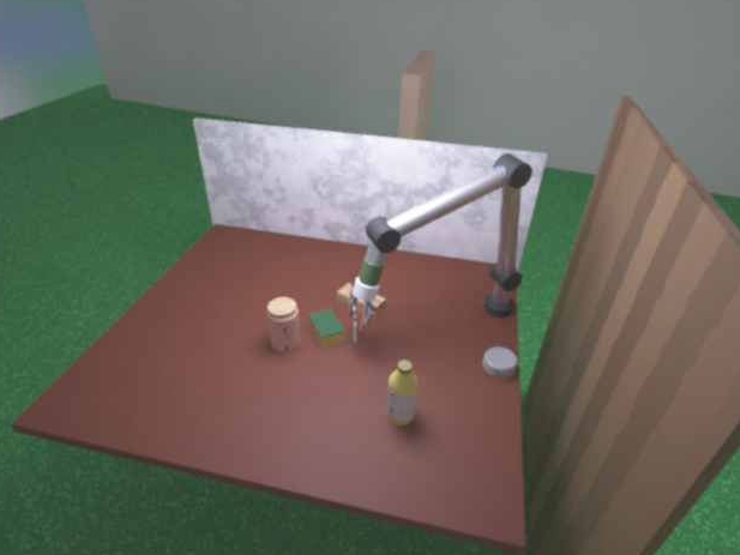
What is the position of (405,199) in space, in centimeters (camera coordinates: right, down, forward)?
(12.0, -26.1, 159.3)

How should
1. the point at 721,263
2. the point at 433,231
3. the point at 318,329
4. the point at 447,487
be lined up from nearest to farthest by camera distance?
1. the point at 721,263
2. the point at 447,487
3. the point at 318,329
4. the point at 433,231

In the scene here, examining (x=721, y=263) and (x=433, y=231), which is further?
(x=433, y=231)

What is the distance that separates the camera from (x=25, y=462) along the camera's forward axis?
1697 mm

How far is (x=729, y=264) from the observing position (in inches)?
26.15

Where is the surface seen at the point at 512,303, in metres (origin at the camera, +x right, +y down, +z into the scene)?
(0.424, 0.078, 1.413)

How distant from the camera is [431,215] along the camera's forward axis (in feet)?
3.708

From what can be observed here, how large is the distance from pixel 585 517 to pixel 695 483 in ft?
1.544

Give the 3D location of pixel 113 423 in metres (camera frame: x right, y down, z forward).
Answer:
(-0.582, 0.332, 1.074)

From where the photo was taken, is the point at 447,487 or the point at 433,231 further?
the point at 433,231

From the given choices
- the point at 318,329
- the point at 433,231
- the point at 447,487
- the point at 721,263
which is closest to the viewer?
the point at 721,263

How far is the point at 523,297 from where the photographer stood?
8.408ft

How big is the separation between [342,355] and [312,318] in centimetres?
14.3

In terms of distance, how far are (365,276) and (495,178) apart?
0.392m

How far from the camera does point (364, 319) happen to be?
1200 mm

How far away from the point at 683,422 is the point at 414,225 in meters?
0.649

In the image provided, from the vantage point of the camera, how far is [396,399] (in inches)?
41.21

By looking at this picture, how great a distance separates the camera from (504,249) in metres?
1.288

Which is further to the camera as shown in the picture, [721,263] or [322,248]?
[322,248]

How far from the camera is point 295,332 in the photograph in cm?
125.3

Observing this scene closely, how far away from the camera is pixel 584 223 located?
4.836 ft

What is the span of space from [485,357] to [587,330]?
11.64 inches

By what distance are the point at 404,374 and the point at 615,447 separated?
1.467ft
